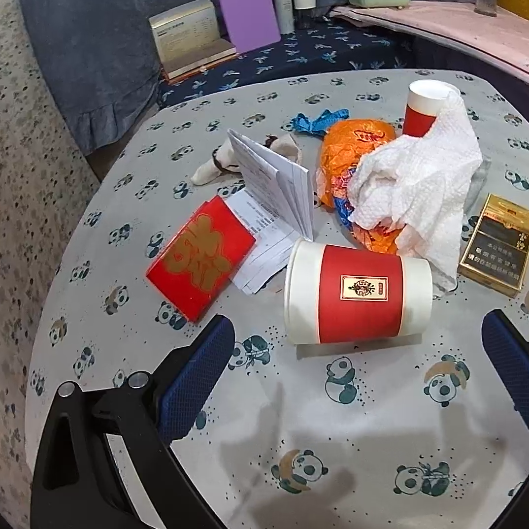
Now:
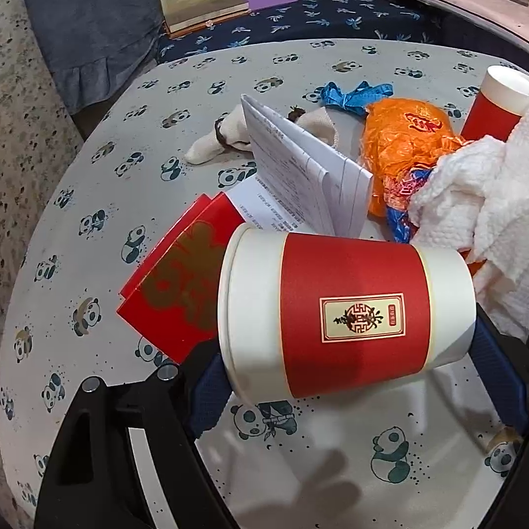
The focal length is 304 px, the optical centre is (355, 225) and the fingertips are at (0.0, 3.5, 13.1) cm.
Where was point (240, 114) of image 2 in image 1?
[228, 143]
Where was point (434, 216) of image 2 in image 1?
[364, 198]
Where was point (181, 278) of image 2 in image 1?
[190, 253]
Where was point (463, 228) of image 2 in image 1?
[383, 202]
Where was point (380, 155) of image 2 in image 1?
[330, 162]
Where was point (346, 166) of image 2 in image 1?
[293, 168]
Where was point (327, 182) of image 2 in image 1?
[280, 178]
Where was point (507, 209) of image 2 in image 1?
[415, 184]
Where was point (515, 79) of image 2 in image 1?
[432, 88]
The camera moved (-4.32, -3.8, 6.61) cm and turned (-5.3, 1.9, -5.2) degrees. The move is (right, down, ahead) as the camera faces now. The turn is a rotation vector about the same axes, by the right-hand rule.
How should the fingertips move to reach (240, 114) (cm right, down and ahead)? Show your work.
In image 1: (228, 143)
Lens distortion: too large to triangulate
Depth ≈ 22.1 cm
Right of the camera ≈ -9.3 cm
Down from the camera ≈ -9.0 cm
From the fingertips = (right, down, depth) − fingertips = (-9.3, -9.0, 22.1) − (0.0, 3.5, 13.1) = (-9.3, -12.5, 9.0) cm
Would closing now pinch that exact spot? no
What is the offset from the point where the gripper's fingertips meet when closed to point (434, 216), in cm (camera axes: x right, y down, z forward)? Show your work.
In image 1: (364, 198)
Lens distortion: small
With the camera's turn undone = (364, 198) rotated by (5.3, -1.9, 5.2) degrees = (358, 170)
Disparity in x = 358 − 434 = -76 px
Pixels from centre = 358 − 355 = 3 px
Depth = (focal length × move right − pixels from centre × move ahead) ÷ disparity = (304 × (-4.32) − 3 × 6.61) ÷ (-76) = (-1313.28 − 19.83) ÷ (-76) = -1333.11 ÷ (-76) = 17.5 cm
Right of the camera = (x − centre x) × depth ÷ focal length = (434 − 355) × 17.5 ÷ 304 = 4.5 cm
Down from the camera = (y − centre y) × depth ÷ focal length = (216 − 225) × 17.5 ÷ 304 = -0.5 cm
From the fingertips = (right, down, depth) − fingertips = (4.5, -0.5, 17.5) − (0.0, 3.5, 13.1) = (4.5, -4.0, 4.4) cm
Would closing now pinch that exact spot? no
